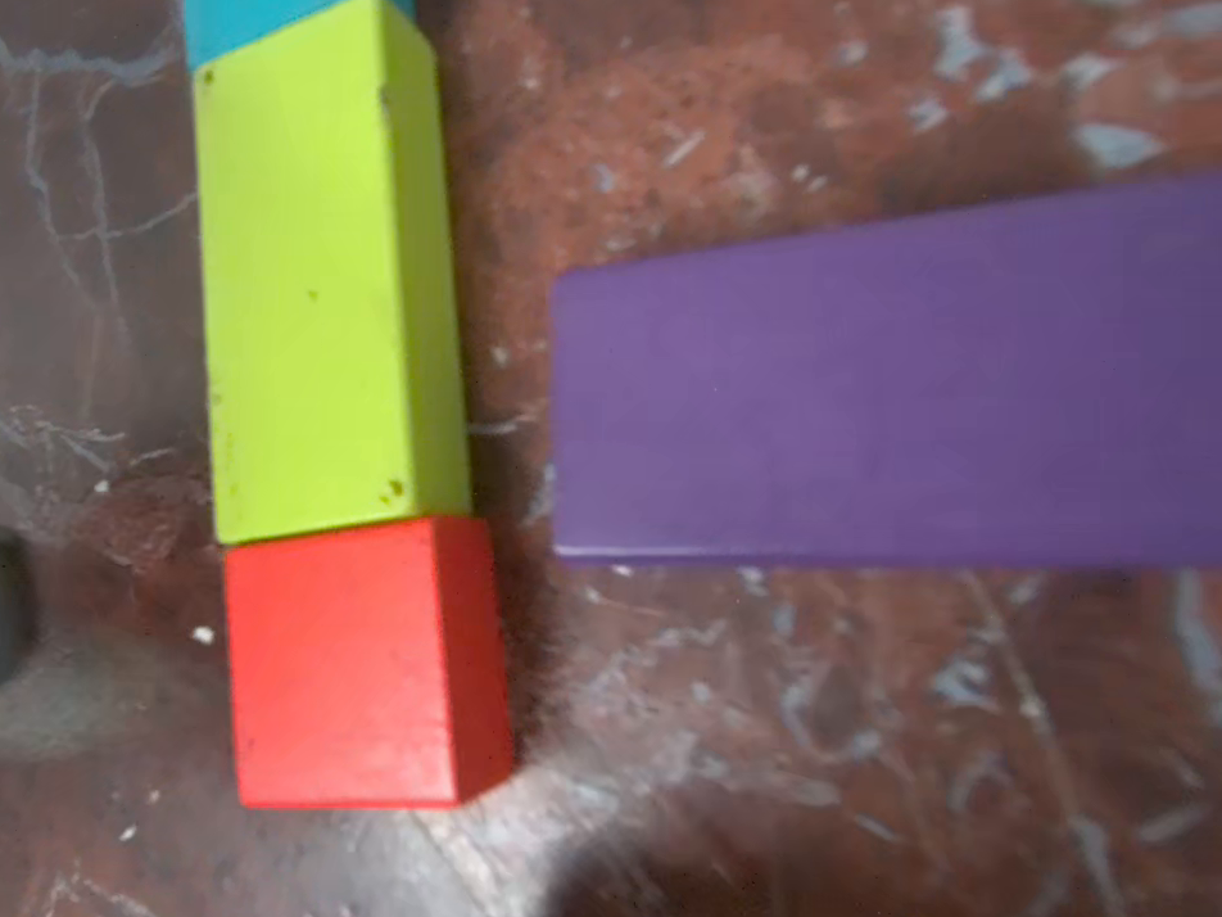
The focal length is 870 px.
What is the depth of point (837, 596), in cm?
9.1
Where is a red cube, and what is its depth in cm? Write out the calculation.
Location: (358, 613)
Edge pixels: (233, 677), (500, 657)
Apparent size = sqrt((500 - 233)^2 + (677 - 657)^2) = 268 px
Real size: about 3.3 cm
Distance from the camera = focal length * real size / apparent size = 870 * 3.3 / 268 = 10.7 cm
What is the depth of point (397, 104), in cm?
10.4
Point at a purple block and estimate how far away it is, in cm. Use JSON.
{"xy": [1008, 383], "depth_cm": 7.3}
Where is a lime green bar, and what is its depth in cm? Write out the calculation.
Location: (324, 163)
Edge pixels: (307, 19), (345, 527)
Apparent size = sqrt((345 - 307)^2 + (527 - 19)^2) = 509 px
Real size: about 5.9 cm
Distance from the camera = focal length * real size / apparent size = 870 * 5.9 / 509 = 10.1 cm
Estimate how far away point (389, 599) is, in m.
0.10
